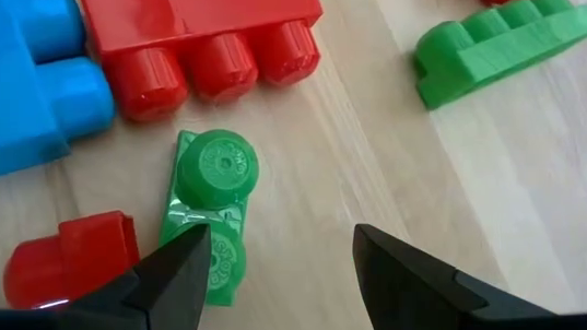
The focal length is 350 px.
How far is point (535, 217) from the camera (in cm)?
21.1
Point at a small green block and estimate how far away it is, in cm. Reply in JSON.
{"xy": [478, 49], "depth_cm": 17.9}
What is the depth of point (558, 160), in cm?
22.7
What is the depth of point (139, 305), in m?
0.060
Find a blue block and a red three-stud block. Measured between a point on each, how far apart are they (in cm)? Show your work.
Blue block: at (1, 96), depth ≈ 10.8 cm
Red three-stud block: at (218, 26), depth ≈ 13.5 cm
Offset across the image ≈ 7.2 cm
Depth offset = 13.5 - 10.8 = 2.7 cm
Distance = √(offset across the image² + depth offset²) = √(7.2² + 2.7²) = 7.7 cm
